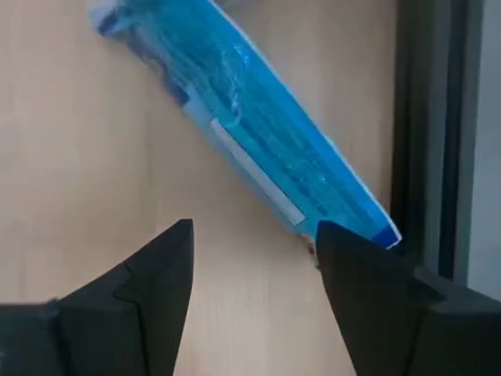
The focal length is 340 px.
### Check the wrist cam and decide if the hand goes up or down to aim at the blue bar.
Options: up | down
up

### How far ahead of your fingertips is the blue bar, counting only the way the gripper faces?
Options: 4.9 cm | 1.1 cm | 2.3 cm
1.1 cm

